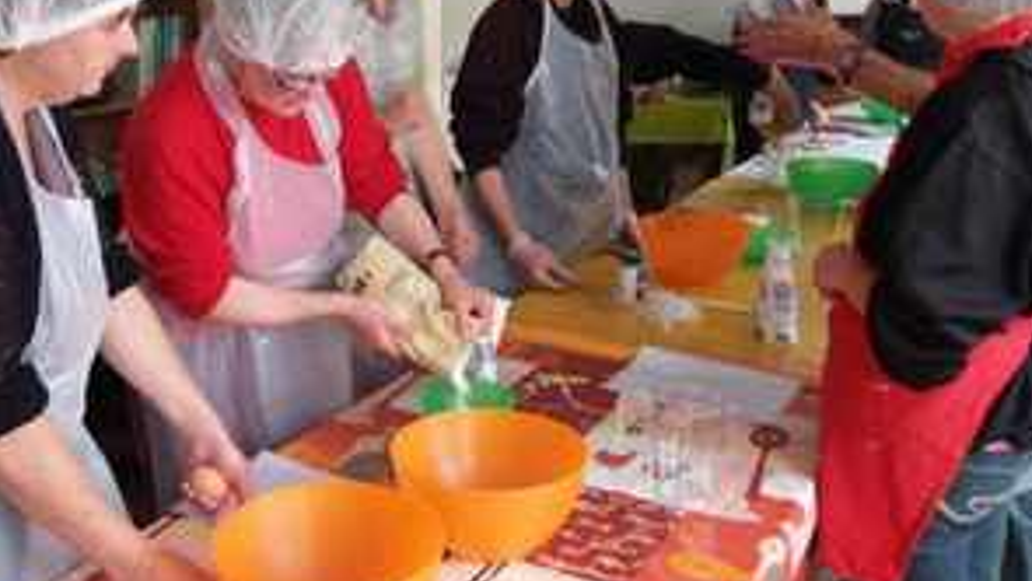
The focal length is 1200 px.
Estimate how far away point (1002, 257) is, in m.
1.400
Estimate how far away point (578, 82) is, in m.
2.946
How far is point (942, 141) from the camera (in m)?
1.399
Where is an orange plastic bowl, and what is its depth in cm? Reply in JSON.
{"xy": [330, 572], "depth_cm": 137.4}
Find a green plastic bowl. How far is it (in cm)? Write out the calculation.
Location: (830, 180)
Opposite edges: (788, 180), (876, 180)
Size in pixels = 876 − 788 = 88 px
Actual size ≈ 21.7 cm
Distance = focal length × actual size ÷ size in pixels = 1200 × 21.7 ÷ 88 = 295.9 cm
